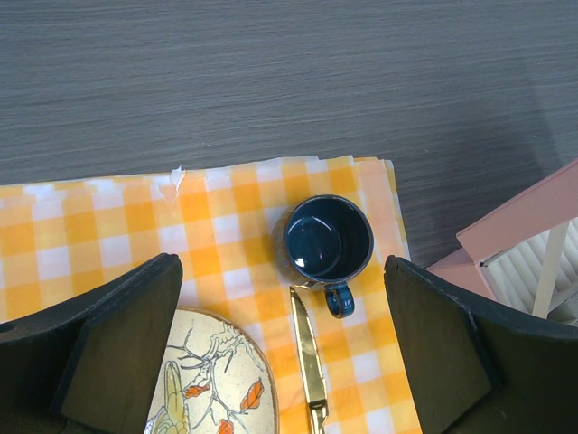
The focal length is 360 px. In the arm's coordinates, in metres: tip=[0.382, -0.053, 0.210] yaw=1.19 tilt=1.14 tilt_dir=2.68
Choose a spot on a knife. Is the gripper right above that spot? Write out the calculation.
Knife: at (313, 383)
Spot straight below the gripper: (248, 289)
Error right in the picture ≈ 0.061 m
Error up in the picture ≈ -0.083 m
Picture right, in the arm's axes = (cos(yaw), sin(yaw)) = (cos(1.19), sin(1.19)) = (0.372, 0.928)
Picture up, in the arm's axes = (-sin(yaw), cos(yaw)) = (-0.928, 0.372)
Move = error right × picture right + error up × picture up = 0.061 × (0.372, 0.928) + (-0.083) × (-0.928, 0.372) = (0.100, 0.026) m
Goal = tip + move = (0.382, -0.053) + (0.100, 0.026) = (0.482, -0.027) m
Length of the move = √(0.100² + 0.026²) = 0.103 m
Lined up (within 0.02 m)? 0.103 ≥ 0.02, so no
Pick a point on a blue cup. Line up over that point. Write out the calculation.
Blue cup: at (321, 237)
Spot straight below the gripper: (248, 289)
Error right in the picture ≈ 0.069 m
Error up in the picture ≈ 0.050 m
Picture right, in the arm's axes = (cos(yaw), sin(yaw)) = (cos(1.19), sin(1.19)) = (0.372, 0.928)
Picture up, in the arm's axes = (-sin(yaw), cos(yaw)) = (-0.928, 0.372)
Move = error right × picture right + error up × picture up = 0.069 × (0.372, 0.928) + 0.050 × (-0.928, 0.372) = (-0.021, 0.083) m
Goal = tip + move = (0.382, -0.053) + (-0.021, 0.083) = (0.361, 0.030) m
Length of the move = √((-0.021)² + 0.083²) = 0.086 m
Already lined up (within 0.02 m)? 0.086 ≥ 0.02, so no
